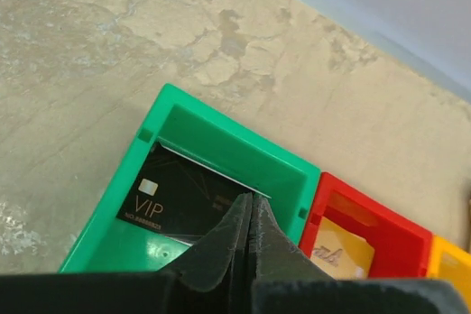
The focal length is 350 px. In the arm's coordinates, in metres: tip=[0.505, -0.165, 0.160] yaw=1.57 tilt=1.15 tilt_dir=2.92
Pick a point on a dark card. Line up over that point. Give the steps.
Dark card: pixel (177, 199)
Where the gripper would land: (186, 218)
Error right in the image ≈ -0.007 m
Error up in the image ≈ 0.012 m
Image right, in the arm's axes = (cos(yaw), sin(yaw)) = (cos(1.57), sin(1.57)) = (0.001, 1.000)
Image up, in the arm's axes = (-sin(yaw), cos(yaw)) = (-1.000, 0.001)
Move = error right × image right + error up × image up = -0.007 × (0.001, 1.000) + 0.012 × (-1.000, 0.001) = (-0.012, -0.007) m
New position = tip + move = (0.505, -0.165) + (-0.012, -0.007) = (0.493, -0.172) m
Length of the move = √((-0.012)² + (-0.007)²) = 0.014 m
Already lined up (within 0.02 m)? 0.014 < 0.02, so yes
